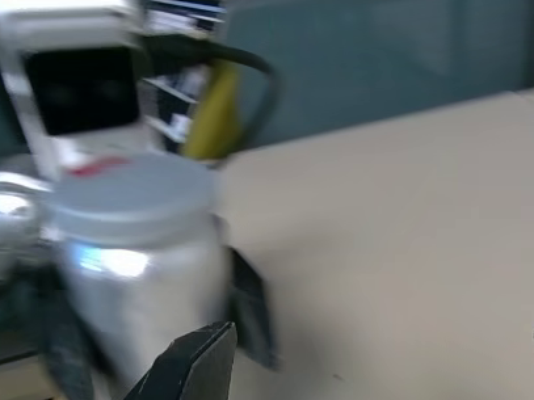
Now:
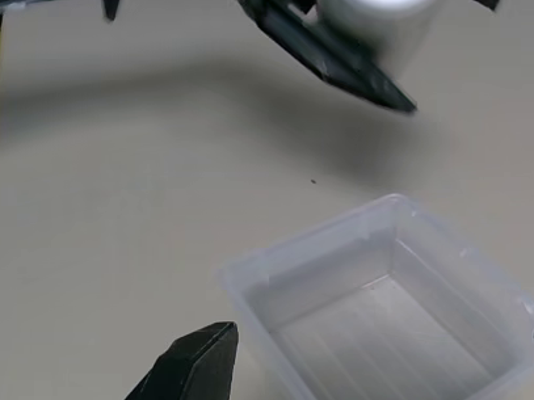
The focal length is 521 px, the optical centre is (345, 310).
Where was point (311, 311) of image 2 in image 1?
out of view
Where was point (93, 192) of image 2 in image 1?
hidden
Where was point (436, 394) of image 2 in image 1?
out of view
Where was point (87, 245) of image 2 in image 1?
out of view
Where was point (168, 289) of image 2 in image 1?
out of view
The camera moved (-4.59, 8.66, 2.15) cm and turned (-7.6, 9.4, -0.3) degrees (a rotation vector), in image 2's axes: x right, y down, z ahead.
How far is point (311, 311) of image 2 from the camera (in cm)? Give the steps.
In image 1: out of view, so can't triangulate
Depth ≈ 24.8 cm
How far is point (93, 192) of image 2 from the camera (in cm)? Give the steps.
In image 1: hidden, so can't triangulate
Depth ≈ 32.4 cm
